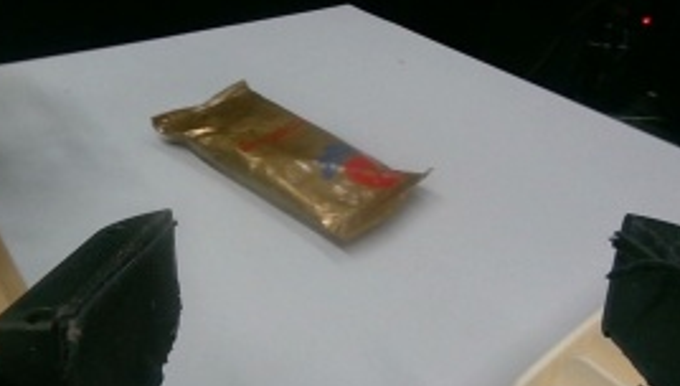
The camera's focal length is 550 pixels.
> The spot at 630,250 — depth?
~8.6cm
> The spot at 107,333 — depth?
~7.1cm
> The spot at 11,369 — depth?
~6.3cm
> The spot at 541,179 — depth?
~42.8cm
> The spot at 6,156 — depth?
~40.0cm
